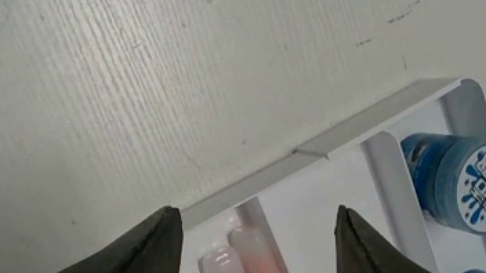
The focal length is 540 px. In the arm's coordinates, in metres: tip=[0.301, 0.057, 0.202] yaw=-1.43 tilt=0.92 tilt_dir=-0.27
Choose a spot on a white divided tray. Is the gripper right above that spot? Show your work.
White divided tray: at (391, 113)
Where the gripper would land: (121, 167)
Gap right in the image ~ 0.167 m
Gap up in the image ~ 0.033 m
Image right, in the arm's axes = (cos(yaw), sin(yaw)) = (cos(-1.43), sin(-1.43)) = (0.140, -0.990)
Image up, in the arm's axes = (-sin(yaw), cos(yaw)) = (0.990, 0.140)
Move = gap right * image right + gap up * image up = 0.167 * (0.140, -0.990) + 0.033 * (0.990, 0.140) = (0.056, -0.161) m
Goal = tip + move = (0.301, 0.057) + (0.056, -0.161) = (0.357, -0.104) m
Length of the move = sqrt(0.056**2 + (-0.161)**2) = 0.170 m
Lined up (within 0.02 m)? 0.170 >= 0.02, so no
